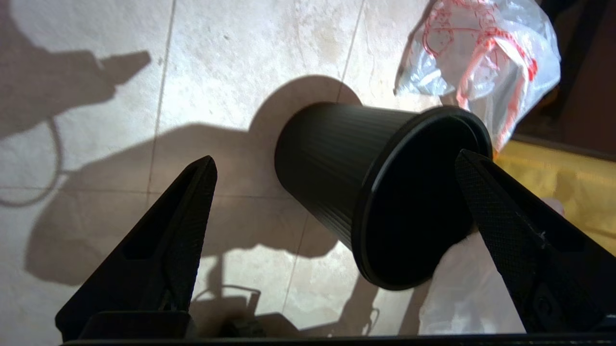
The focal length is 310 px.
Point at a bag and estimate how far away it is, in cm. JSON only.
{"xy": [484, 55], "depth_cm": 53.6}
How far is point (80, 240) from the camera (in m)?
0.436
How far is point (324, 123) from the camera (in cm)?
47.9
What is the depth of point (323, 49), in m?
0.561
